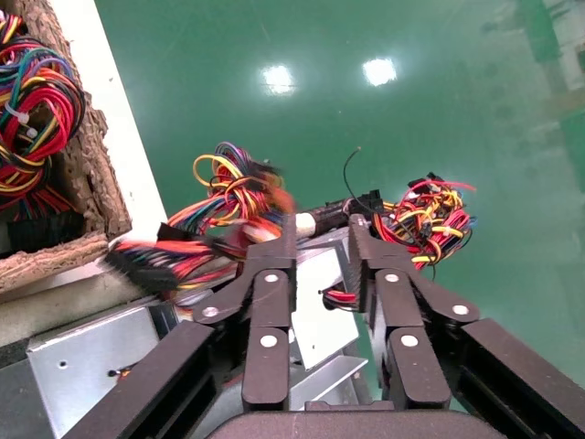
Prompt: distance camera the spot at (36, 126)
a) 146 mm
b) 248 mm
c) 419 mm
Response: b

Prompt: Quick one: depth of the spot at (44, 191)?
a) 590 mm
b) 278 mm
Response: b

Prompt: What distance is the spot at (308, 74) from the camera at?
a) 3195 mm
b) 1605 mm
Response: b

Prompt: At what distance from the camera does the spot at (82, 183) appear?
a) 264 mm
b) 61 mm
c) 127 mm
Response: a

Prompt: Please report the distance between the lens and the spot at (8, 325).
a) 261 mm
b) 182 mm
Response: a

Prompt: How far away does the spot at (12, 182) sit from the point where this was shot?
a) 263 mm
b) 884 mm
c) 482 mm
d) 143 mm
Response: a

